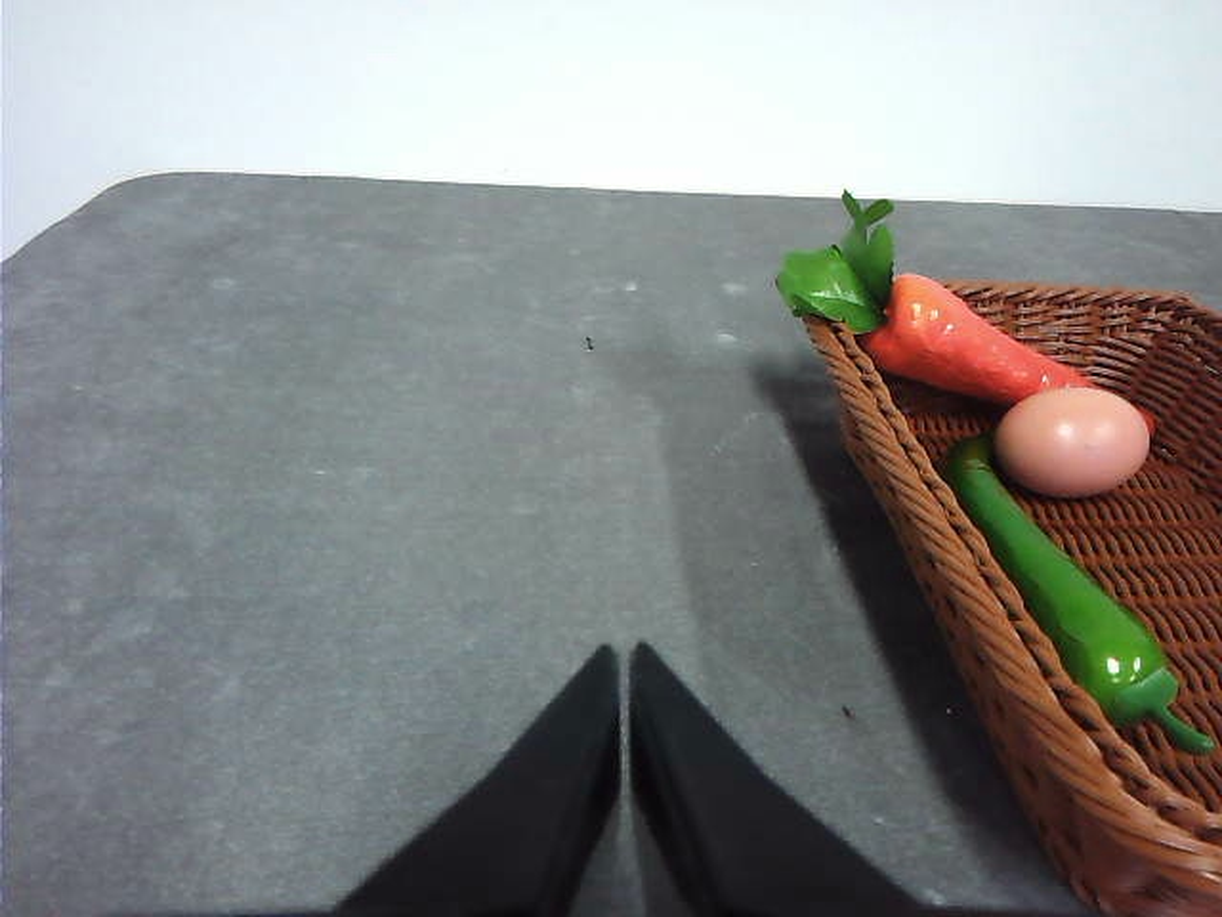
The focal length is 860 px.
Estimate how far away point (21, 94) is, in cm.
64.6
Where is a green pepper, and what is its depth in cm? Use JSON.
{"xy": [1114, 658], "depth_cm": 24.2}
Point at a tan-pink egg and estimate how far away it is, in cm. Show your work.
Pixel: (1066, 440)
Edges: (1072, 388), (1072, 495)
Size in pixels = 495 - 388 = 107 px
Physical size ≈ 4.3 cm
Depth = focal length · physical size / size in pixels = 860 · 4.3 / 107 = 34.6 cm
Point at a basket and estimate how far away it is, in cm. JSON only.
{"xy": [1121, 807], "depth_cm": 17.6}
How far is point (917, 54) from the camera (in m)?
0.687
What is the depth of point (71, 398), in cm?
39.6
